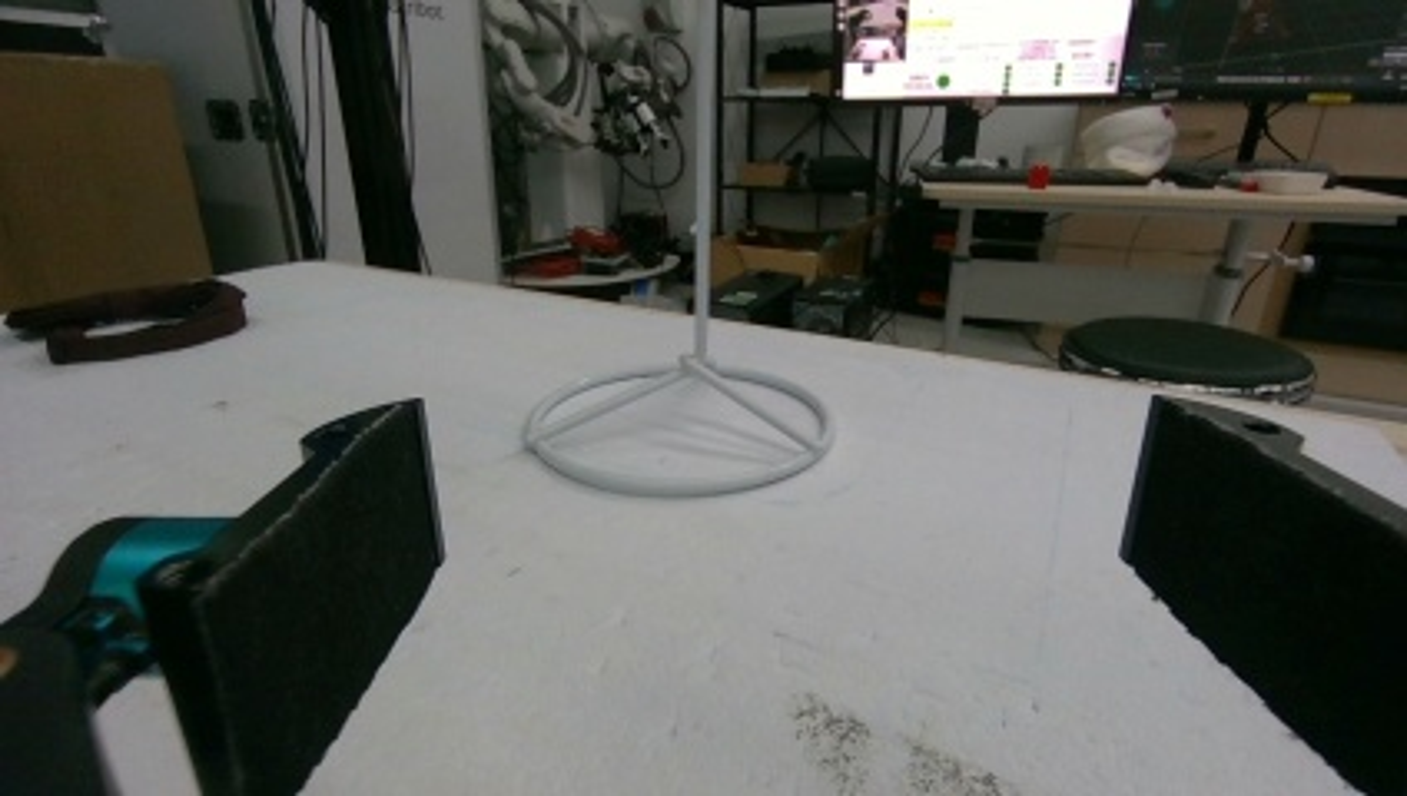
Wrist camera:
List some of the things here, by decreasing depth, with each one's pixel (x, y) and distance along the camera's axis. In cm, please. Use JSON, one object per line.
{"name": "cardboard box", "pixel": [751, 174], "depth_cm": 332.1}
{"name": "cardboard box", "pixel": [814, 81], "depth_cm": 313.6}
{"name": "cardboard box", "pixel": [801, 253], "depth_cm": 265.1}
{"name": "white desk", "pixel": [1027, 293], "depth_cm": 177.0}
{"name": "cardboard box", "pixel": [97, 194], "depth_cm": 166.2}
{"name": "computer monitor", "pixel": [897, 51], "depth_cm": 160.9}
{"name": "white helmet", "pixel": [1129, 140], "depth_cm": 152.9}
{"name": "black round stool", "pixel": [1199, 356], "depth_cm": 99.9}
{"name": "dark brown strap", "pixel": [197, 313], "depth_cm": 45.1}
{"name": "white wire stand", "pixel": [804, 429], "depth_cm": 32.5}
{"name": "white desk", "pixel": [947, 588], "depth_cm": 21.7}

